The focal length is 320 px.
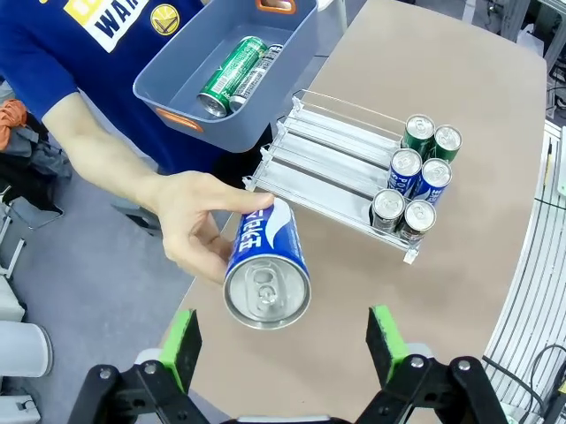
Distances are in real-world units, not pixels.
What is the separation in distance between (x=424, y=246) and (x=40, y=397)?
259.3 centimetres

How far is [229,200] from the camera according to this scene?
0.28m

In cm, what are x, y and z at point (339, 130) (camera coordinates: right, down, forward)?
(12.1, -18.8, 68.4)

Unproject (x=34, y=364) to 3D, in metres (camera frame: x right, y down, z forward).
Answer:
(-1.610, 0.963, 1.415)

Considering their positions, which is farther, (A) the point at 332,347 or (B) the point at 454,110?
(B) the point at 454,110

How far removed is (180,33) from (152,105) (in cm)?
13.9

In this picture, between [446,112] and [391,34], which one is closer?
[446,112]

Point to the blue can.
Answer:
[266, 269]

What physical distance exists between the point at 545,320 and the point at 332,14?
231.0cm

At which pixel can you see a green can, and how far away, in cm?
(231, 74), 42.0 cm

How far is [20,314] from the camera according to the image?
5.431 feet

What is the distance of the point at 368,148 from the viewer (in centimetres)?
65.5

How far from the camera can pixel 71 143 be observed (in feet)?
1.32

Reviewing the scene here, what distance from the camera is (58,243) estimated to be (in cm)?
187.4

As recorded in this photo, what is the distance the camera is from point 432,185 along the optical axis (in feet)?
1.53

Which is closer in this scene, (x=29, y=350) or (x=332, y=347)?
(x=332, y=347)

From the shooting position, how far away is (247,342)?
23.30 inches

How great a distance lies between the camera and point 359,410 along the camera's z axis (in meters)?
0.51

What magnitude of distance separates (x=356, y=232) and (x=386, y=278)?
0.11 meters
